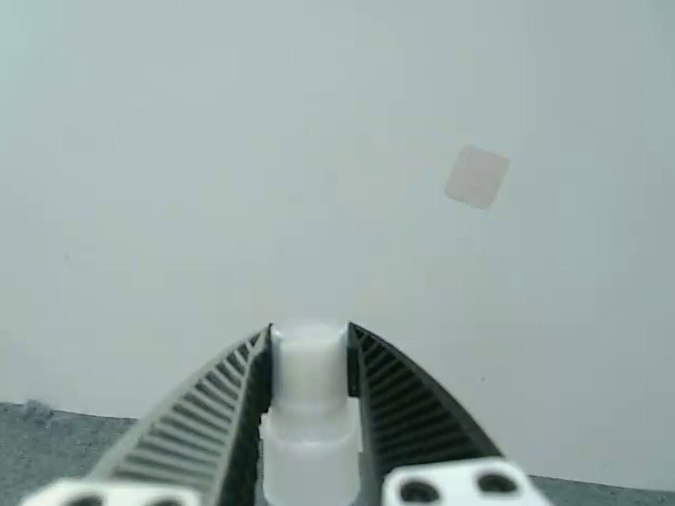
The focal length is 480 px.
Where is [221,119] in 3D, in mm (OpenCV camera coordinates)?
(-109, -126, 458)

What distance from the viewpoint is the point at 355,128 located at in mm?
471

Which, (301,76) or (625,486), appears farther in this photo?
(625,486)

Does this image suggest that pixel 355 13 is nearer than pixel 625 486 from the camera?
Yes

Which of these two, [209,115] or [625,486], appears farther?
[625,486]

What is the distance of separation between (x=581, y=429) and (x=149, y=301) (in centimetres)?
55.0

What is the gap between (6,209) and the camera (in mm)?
467

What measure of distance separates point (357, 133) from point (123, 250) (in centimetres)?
26.3

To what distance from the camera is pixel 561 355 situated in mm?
583

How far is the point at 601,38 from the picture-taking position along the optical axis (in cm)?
46.8

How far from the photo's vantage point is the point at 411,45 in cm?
45.2

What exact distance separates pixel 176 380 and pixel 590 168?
0.499 metres

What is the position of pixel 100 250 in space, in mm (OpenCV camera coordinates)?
(-240, -3, 489)

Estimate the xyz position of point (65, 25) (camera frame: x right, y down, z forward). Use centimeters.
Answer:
(-23.6, -19.8, 42.2)

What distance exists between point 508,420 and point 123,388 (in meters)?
0.453

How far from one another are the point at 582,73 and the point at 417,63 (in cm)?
16.5

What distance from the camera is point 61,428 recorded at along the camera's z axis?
48.4 centimetres

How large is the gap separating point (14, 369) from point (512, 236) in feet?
1.828

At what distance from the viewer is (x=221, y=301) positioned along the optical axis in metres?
0.512

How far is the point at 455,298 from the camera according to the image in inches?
21.43

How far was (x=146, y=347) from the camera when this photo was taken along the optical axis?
0.519 m
